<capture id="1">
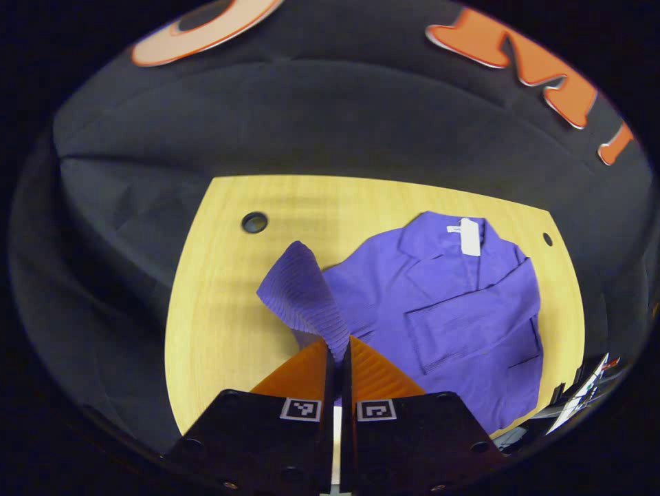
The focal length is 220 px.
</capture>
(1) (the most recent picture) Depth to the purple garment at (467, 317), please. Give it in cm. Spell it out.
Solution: thirty-six centimetres
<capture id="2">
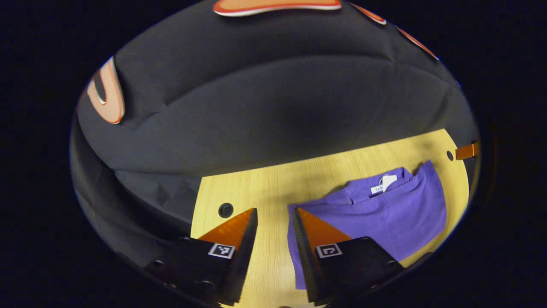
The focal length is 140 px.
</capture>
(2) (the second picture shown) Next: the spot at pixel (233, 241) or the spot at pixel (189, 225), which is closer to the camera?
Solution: the spot at pixel (233, 241)
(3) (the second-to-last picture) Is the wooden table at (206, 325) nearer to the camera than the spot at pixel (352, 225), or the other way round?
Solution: the wooden table at (206, 325)
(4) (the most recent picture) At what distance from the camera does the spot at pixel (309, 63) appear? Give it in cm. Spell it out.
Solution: thirteen centimetres
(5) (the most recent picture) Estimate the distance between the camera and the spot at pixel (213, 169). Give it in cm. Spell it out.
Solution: forty centimetres
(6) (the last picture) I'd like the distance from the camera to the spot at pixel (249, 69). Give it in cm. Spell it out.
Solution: thirteen centimetres
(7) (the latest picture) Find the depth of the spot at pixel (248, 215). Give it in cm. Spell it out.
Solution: thirteen centimetres
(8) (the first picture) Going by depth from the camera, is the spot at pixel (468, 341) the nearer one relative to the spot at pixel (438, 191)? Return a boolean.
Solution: true
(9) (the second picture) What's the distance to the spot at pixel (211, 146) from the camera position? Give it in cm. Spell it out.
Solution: twenty-eight centimetres
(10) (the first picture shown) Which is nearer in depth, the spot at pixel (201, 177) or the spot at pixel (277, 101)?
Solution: the spot at pixel (277, 101)
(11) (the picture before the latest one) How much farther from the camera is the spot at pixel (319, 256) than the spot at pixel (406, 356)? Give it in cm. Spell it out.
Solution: ten centimetres
